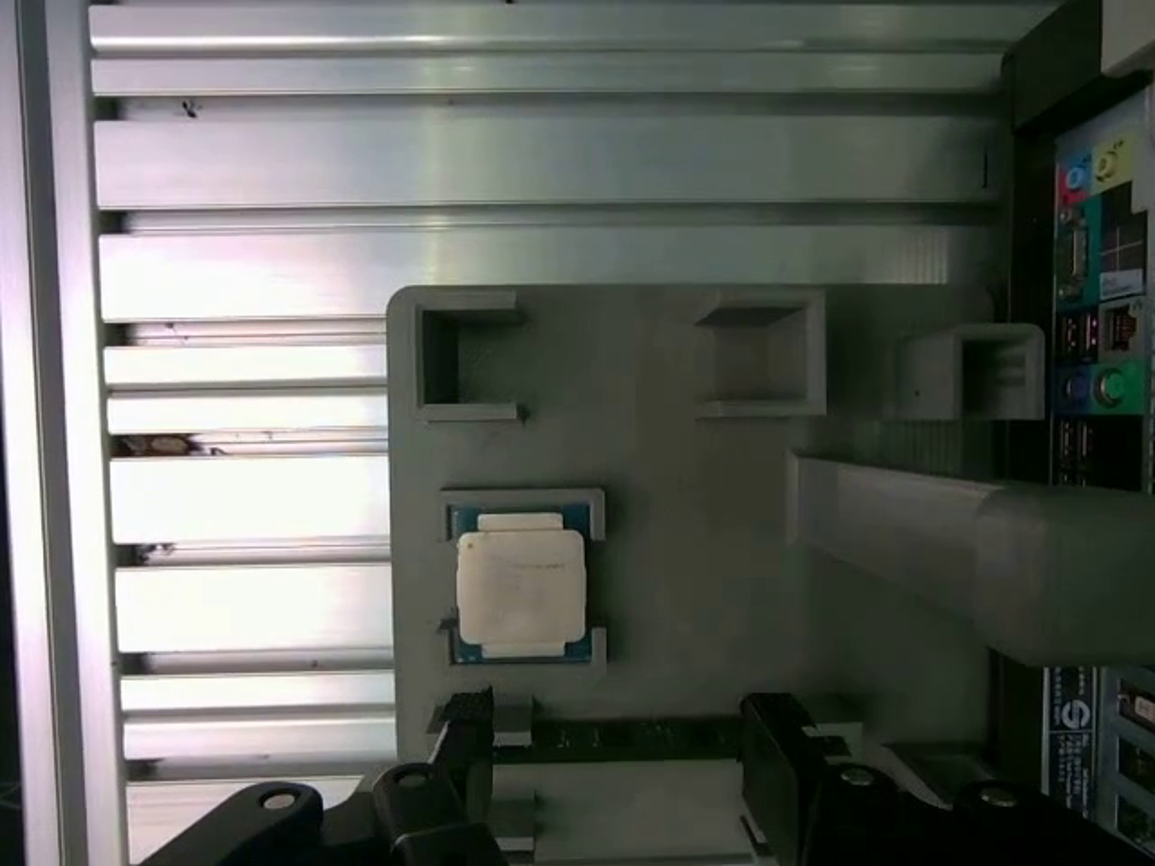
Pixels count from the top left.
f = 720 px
Q1. what is distance of the small square silvery-topped cpu to the camera
A1. About 23.9 cm from the camera.

Q2. How wide is the small square silvery-topped cpu where the fingers would close on it?
A2. About 4.3 cm, judging by the image.

